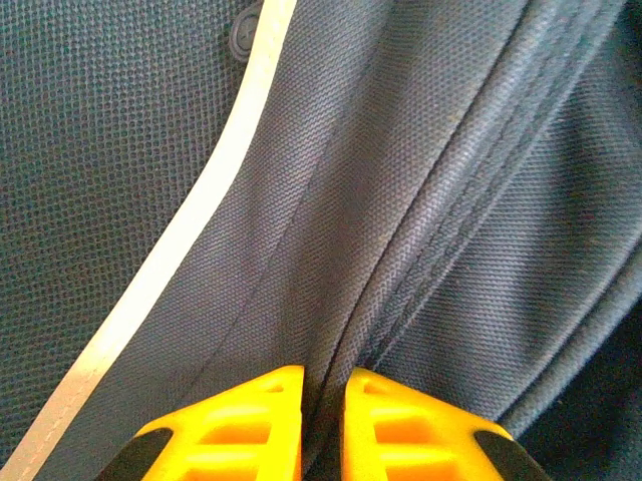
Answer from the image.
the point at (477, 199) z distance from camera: 8.5 cm
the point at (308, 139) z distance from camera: 9.4 cm
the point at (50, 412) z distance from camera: 10.1 cm
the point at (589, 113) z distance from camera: 9.1 cm
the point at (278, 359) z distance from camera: 9.6 cm
